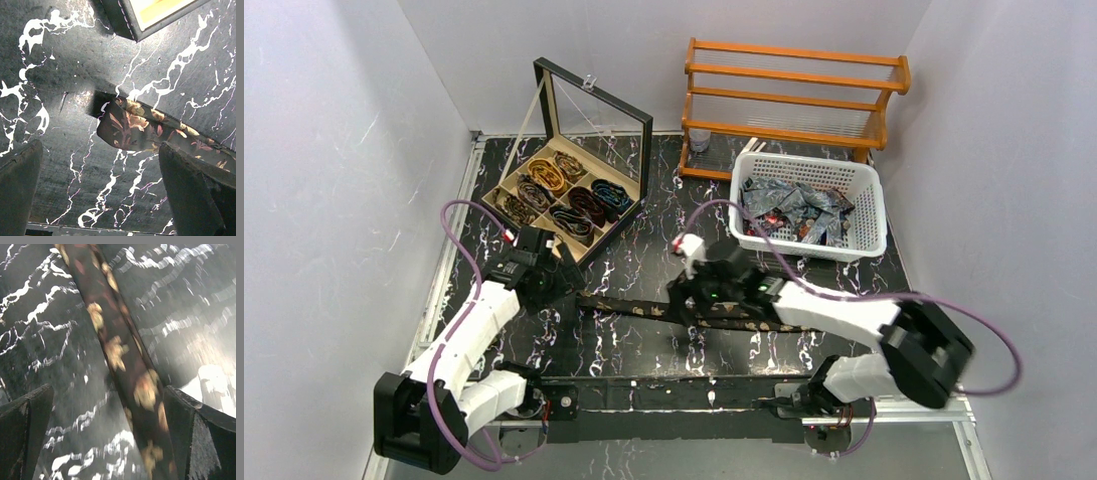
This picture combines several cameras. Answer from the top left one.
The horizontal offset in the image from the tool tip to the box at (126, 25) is 1.8 centimeters to the right.
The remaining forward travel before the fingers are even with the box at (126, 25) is 5.8 centimeters.
